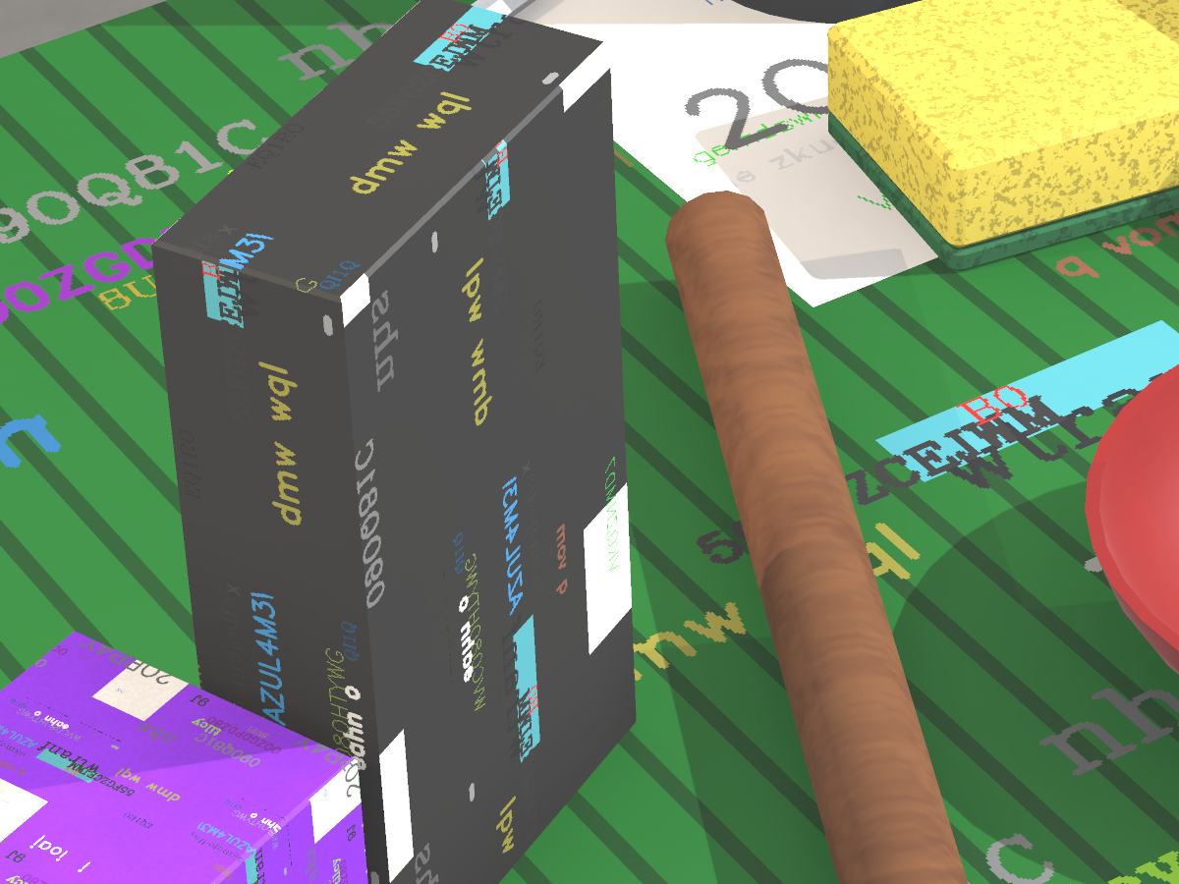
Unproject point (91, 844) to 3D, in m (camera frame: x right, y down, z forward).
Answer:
(-0.091, 0.074, 0.863)

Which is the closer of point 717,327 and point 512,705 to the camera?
point 512,705

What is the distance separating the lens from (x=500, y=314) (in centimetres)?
88.1

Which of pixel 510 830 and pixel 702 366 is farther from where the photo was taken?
pixel 702 366

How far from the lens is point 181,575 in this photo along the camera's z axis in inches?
40.84

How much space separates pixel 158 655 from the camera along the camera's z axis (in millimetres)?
1015

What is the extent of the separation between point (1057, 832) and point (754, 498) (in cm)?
10.8

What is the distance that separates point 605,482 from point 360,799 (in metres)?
0.095

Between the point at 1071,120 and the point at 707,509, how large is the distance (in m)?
0.141

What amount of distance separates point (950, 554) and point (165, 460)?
18.1 centimetres

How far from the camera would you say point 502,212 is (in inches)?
34.25

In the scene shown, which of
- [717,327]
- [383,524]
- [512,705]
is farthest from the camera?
[717,327]

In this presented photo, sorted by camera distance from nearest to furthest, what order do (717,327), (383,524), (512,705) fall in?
(383,524)
(512,705)
(717,327)

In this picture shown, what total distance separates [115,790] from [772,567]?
0.182m

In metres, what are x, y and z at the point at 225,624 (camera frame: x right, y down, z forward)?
(-0.069, 0.034, 0.889)

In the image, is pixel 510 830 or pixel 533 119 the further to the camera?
pixel 510 830

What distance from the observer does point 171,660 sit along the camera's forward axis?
101.4cm

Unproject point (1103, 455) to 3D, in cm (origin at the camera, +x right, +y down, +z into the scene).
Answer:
(10.9, 0.3, 99.7)

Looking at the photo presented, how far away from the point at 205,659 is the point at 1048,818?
0.183 metres

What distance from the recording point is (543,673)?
0.943 metres

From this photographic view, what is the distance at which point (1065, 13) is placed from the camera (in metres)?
1.151

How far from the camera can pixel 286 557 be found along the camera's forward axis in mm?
870

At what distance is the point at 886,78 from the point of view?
113.0 cm
